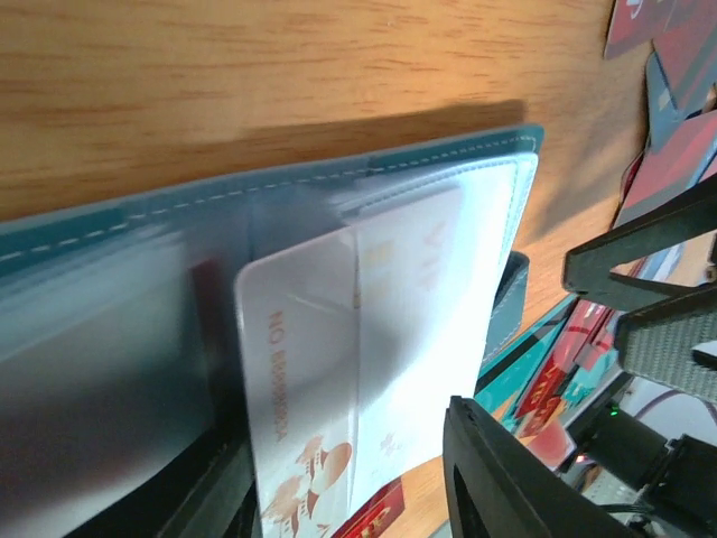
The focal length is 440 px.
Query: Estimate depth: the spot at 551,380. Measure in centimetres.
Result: About 27.1 centimetres.
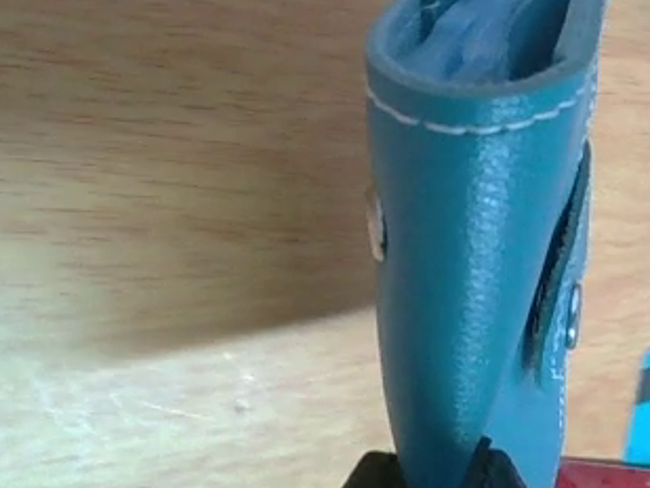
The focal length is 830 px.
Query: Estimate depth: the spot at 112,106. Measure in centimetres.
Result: About 13.8 centimetres.
